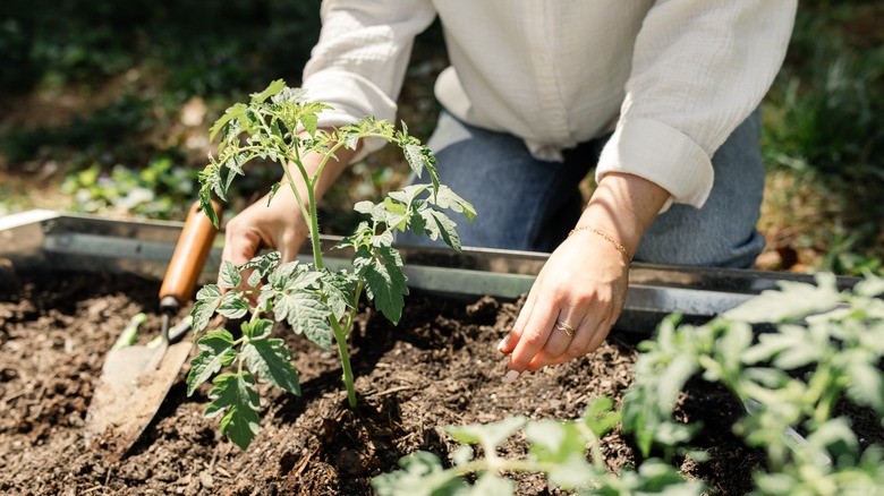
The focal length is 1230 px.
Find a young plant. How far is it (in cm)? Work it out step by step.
Pixel: (303, 281)
Endpoints: (231, 437), (367, 118)
Apparent size = √((367 - 231)² + (437 - 118)²) = 347 px
Actual size ≈ 29.0 cm
Distance = focal length × actual size / apparent size = 1230 × 29.0 / 347 = 102.8 cm
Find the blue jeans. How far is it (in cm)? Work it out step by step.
Pixel: (557, 198)
Endpoints: (414, 178), (757, 215)
Apparent size = √((757 - 414)² + (215 - 178)²) = 345 px
Actual size ≈ 41.0 cm
Distance = focal length × actual size / apparent size = 1230 × 41.0 / 345 = 146.2 cm
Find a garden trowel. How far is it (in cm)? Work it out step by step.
Pixel: (151, 359)
Endpoints: (105, 450), (214, 205)
Apparent size = √((214 - 105)² + (450 - 205)²) = 268 px
Actual size ≈ 27.9 cm
Distance = focal length × actual size / apparent size = 1230 × 27.9 / 268 = 128.0 cm
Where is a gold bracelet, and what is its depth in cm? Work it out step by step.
Pixel: (606, 238)
Endpoints: (578, 225), (631, 257)
Apparent size = √((631 - 578)² + (257 - 225)²) = 62 px
Actual size ≈ 5.6 cm
Distance = focal length × actual size / apparent size = 1230 × 5.6 / 62 = 111.1 cm
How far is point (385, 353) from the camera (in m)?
1.257
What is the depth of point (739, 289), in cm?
120.2
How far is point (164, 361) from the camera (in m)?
1.289
